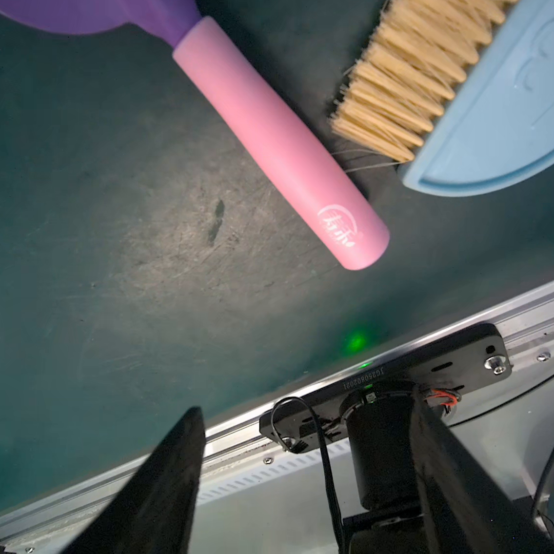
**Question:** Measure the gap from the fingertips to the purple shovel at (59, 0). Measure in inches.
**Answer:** 5.4in.

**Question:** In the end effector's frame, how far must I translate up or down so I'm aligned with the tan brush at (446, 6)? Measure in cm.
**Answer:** 10.5cm up.

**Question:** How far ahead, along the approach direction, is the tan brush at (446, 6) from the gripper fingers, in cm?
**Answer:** 6.9cm.

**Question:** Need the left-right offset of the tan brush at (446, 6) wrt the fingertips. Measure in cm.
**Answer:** 4.7cm to the right.

